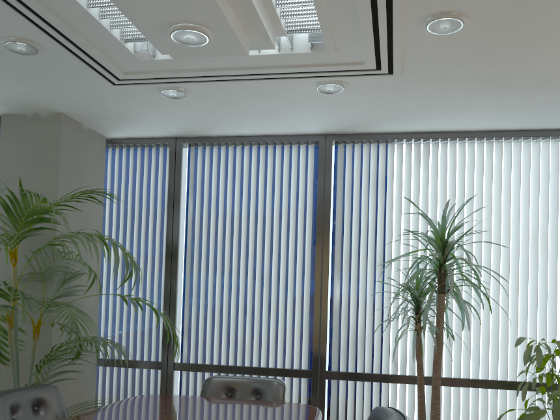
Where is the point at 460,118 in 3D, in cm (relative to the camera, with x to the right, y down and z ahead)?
(155, -77, 501)

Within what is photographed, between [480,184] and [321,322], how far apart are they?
77.1 inches

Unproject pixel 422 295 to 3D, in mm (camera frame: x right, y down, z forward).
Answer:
(1135, 675, 4498)

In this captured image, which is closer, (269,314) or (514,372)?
(514,372)

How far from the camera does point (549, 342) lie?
5.04 m

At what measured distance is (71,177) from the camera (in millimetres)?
5354

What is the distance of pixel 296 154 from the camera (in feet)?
18.8

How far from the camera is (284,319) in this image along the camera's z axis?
5577 mm

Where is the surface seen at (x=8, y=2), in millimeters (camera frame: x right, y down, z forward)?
(-1482, -1121, 3316)

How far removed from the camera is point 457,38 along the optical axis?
11.6ft

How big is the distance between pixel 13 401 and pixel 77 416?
1.40 ft

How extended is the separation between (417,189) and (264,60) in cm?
220

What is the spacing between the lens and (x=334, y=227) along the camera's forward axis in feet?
18.4

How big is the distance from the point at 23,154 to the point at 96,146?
74 centimetres

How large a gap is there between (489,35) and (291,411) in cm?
256

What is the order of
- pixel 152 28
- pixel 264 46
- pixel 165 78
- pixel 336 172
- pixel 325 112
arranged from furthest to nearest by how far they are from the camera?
1. pixel 336 172
2. pixel 325 112
3. pixel 165 78
4. pixel 264 46
5. pixel 152 28

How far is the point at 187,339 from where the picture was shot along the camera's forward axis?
5.67m

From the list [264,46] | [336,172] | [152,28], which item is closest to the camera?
[152,28]

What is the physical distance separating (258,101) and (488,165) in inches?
88.2

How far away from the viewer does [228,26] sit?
3.09 metres

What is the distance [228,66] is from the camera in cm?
408

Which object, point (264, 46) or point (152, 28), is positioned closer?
point (152, 28)
